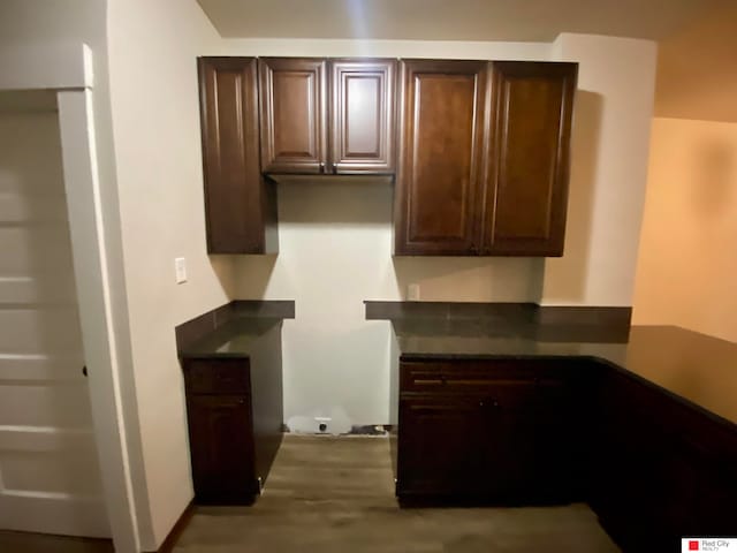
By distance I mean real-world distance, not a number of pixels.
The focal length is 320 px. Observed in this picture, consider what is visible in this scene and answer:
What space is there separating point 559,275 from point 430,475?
4.71 feet

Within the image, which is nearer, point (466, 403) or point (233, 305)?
point (466, 403)

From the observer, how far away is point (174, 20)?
154 centimetres

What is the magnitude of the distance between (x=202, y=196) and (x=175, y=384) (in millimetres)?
1009

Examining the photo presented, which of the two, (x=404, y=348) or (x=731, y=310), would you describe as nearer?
(x=404, y=348)

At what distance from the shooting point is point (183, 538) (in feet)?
5.18

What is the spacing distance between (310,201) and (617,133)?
77.6 inches

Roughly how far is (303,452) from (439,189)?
76.7 inches

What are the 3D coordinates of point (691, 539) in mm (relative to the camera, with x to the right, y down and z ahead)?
(1180, 961, 1169)

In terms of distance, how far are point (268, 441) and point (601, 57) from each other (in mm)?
3082

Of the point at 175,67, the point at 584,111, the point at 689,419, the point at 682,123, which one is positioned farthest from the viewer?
the point at 682,123

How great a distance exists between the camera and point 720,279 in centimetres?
318

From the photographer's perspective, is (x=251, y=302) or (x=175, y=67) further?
(x=251, y=302)

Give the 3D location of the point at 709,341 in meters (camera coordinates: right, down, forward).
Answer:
(1.93, 0.37, 1.81)

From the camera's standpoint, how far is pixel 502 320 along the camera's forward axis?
85.9 inches

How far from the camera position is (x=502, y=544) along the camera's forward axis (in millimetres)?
1566

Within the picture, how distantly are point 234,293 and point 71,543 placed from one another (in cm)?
145

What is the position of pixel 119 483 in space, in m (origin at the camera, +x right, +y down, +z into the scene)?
(-1.05, 0.87, 1.34)

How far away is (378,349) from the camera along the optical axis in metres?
2.35

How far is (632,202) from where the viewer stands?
200 centimetres

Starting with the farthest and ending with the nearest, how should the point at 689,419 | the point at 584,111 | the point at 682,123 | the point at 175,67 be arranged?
1. the point at 682,123
2. the point at 584,111
3. the point at 175,67
4. the point at 689,419

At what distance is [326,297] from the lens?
2301 millimetres

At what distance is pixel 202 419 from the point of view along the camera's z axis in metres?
1.66
